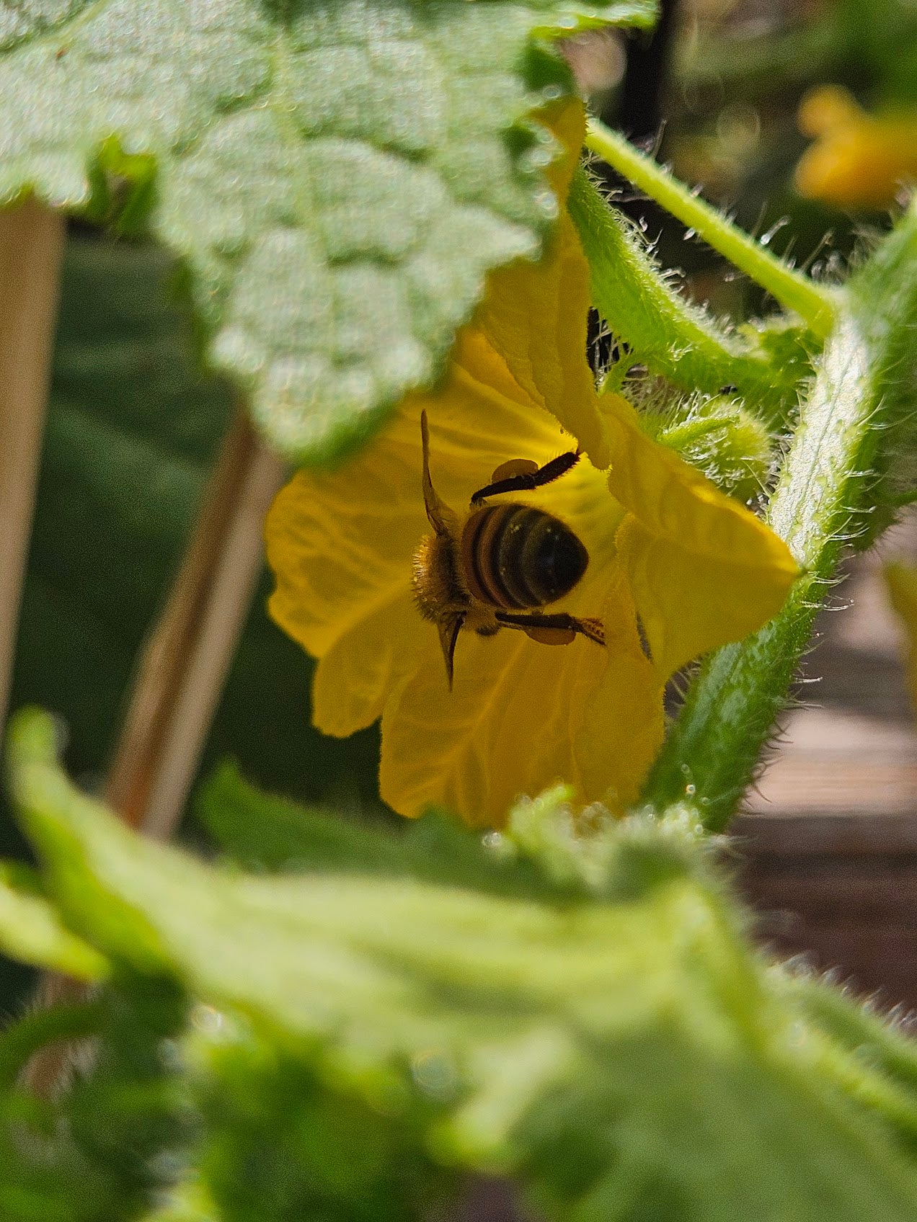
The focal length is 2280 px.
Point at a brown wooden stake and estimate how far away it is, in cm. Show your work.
Location: (184, 670)
Opposite edges: (42, 1090), (257, 440)
Apparent size = sqrt((257 - 42)^2 + (1090 - 440)^2) = 685 px
Physical size ≈ 5.9 cm
Distance = focal length * physical size / apparent size = 2280 * 5.9 / 685 = 19.6 cm
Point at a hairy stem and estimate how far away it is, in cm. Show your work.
Location: (716, 229)
Opposite edges: (591, 128), (830, 321)
Apparent size = sqrt((830 - 591)^2 + (321 - 128)^2) = 307 px
Physical size ≈ 2.0 cm
Distance = focal length * physical size / apparent size = 2280 * 2.0 / 307 = 14.9 cm
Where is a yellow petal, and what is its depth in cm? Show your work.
Location: (548, 314)
Opposite edges: (559, 109), (595, 465)
Apparent size = sqrt((595 - 559)^2 + (465 - 109)^2) = 358 px
Physical size ≈ 2.1 cm
Distance = focal length * physical size / apparent size = 2280 * 2.1 / 358 = 13.4 cm
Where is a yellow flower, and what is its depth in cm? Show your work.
Location: (604, 507)
Opposite edges: (462, 815), (579, 112)
Apparent size = sqrt((579 - 462)^2 + (815 - 112)^2) = 713 px
Physical size ≈ 4.7 cm
Distance = focal length * physical size / apparent size = 2280 * 4.7 / 713 = 15.0 cm
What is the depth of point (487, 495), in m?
0.162
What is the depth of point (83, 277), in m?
0.270
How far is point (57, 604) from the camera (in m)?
0.240
